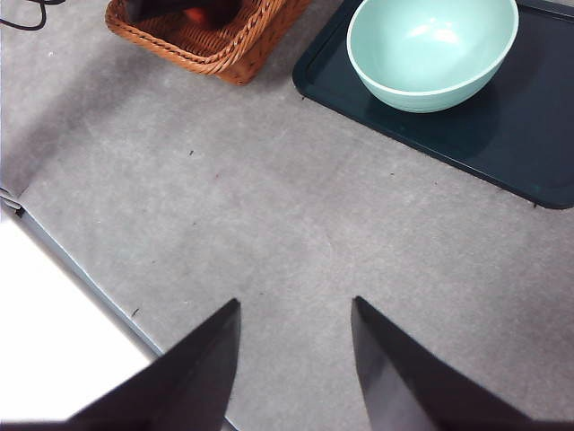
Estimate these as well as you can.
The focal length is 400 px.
Q1. Is it an upward or downward move in the gripper's image to point at the teal bowl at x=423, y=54?
A1. Up.

Q2. relative position of the wicker basket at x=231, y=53 wrt fingertips in gripper coords
A2. 53mm left, 75mm up, 268mm forward.

Q3. Determine if the end effector, advanced 700mm along its pointing direction, would still be short of the teal bowl. Reply YES or NO.
A3. NO.

Q4. Right or left: which way to slide the gripper toward the teal bowl?
A4. Right.

